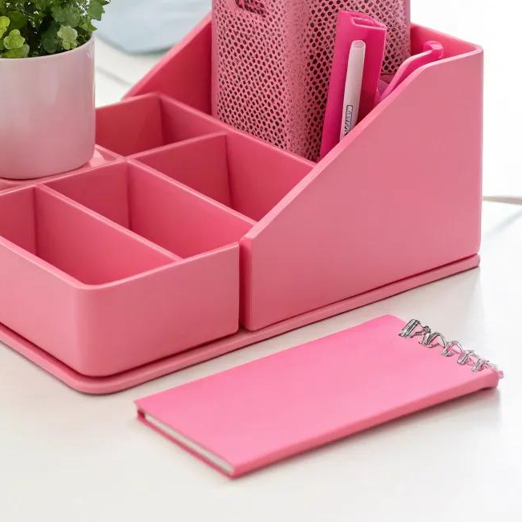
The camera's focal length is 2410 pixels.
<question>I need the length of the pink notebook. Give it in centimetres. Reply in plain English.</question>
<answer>About 15.7 centimetres, I think.</answer>
